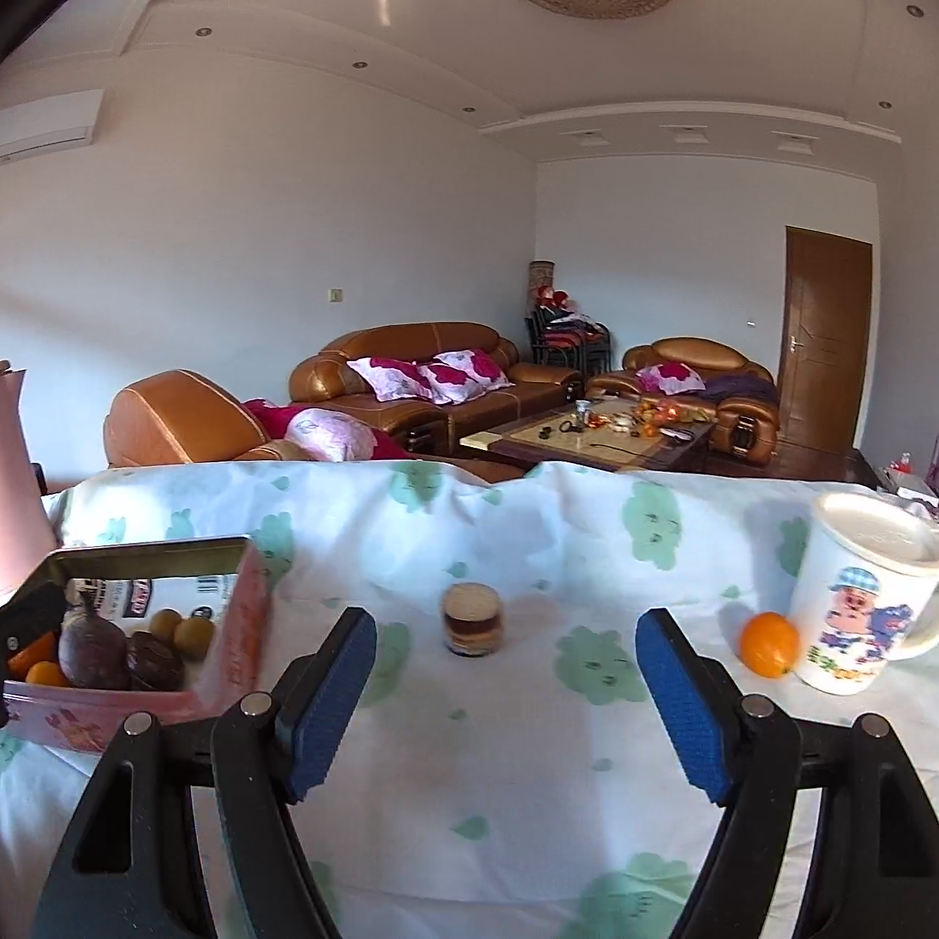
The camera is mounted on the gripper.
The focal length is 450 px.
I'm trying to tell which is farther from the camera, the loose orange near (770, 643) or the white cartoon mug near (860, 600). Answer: The loose orange.
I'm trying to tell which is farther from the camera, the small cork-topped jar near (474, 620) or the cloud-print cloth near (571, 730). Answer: The small cork-topped jar.
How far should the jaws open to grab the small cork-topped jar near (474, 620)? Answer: 3.3 cm.
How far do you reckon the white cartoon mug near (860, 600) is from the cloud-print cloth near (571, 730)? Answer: 16.1 cm.
